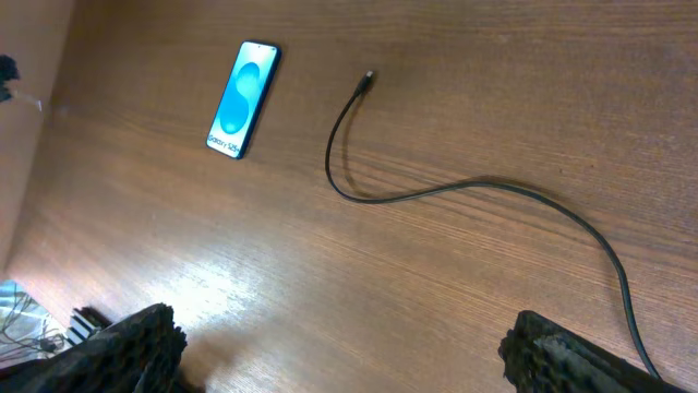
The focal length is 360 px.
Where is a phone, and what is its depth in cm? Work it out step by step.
Position in the image: (255, 64)
Endpoints: (223, 151), (263, 44)
Size in the image = √((263 - 223)² + (151 - 44)²) = 114 px
Physical size ≈ 15.8 cm
Distance from the camera = focal length · physical size / size in the image = 360 · 15.8 / 114 = 49.9 cm
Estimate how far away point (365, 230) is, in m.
0.381
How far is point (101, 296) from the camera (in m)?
0.598
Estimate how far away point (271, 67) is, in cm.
47.4
